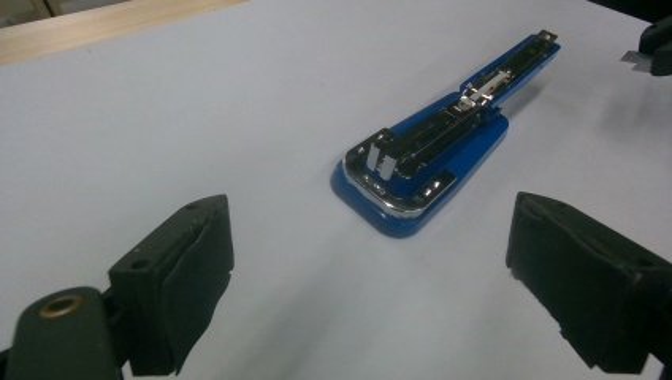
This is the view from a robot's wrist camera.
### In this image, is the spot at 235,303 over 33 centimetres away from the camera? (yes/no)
No.

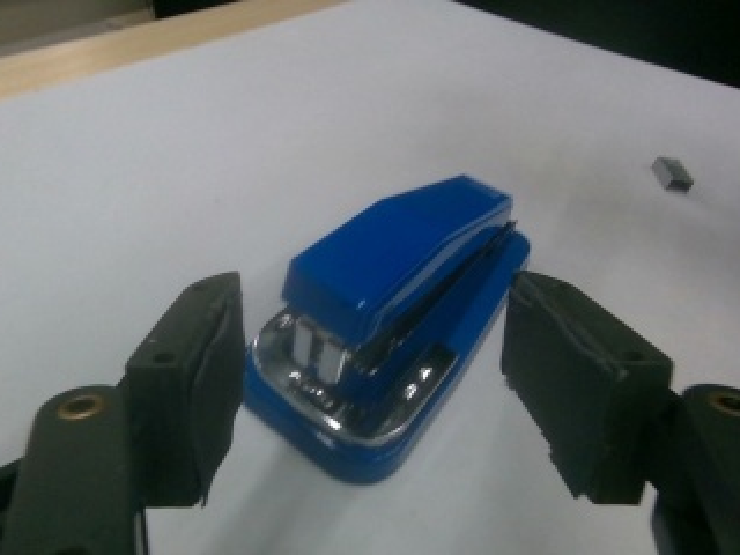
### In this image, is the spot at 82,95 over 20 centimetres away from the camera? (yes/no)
Yes.

